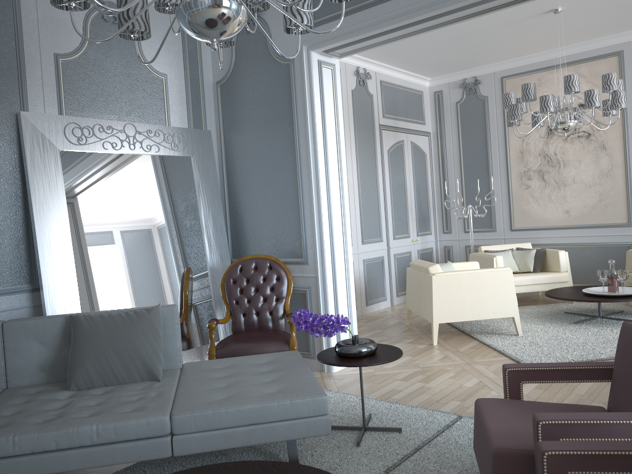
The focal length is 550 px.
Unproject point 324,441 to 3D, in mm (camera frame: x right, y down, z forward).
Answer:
(39, 1001, 2559)

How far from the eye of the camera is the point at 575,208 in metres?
6.08

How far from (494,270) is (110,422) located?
10.7ft

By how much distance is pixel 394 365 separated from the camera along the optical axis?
12.5ft

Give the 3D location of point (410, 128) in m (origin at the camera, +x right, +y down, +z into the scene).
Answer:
(1.16, -1.22, 6.72)

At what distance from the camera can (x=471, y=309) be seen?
433 cm

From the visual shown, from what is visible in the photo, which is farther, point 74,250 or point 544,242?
point 544,242

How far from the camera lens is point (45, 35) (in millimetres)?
3336

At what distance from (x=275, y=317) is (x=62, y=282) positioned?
1349 millimetres

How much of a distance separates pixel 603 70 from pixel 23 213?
5.68 meters

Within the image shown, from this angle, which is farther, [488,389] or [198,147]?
[198,147]

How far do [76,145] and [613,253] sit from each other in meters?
5.34

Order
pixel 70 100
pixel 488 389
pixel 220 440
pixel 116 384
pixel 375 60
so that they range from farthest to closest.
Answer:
pixel 375 60
pixel 70 100
pixel 488 389
pixel 116 384
pixel 220 440

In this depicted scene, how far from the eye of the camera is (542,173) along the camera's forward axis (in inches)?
247

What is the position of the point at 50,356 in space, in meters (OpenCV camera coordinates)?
(-1.26, 0.61, 2.59)

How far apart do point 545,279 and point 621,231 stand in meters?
1.08

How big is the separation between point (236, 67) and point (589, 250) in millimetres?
4318

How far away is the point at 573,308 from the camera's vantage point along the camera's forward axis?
5320 millimetres

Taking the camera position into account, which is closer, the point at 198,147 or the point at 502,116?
the point at 198,147

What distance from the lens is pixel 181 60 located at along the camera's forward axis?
4.11 metres

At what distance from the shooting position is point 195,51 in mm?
4215

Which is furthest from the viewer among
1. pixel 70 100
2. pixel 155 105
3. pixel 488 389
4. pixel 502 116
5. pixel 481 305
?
pixel 502 116

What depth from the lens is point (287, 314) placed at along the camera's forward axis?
368 centimetres
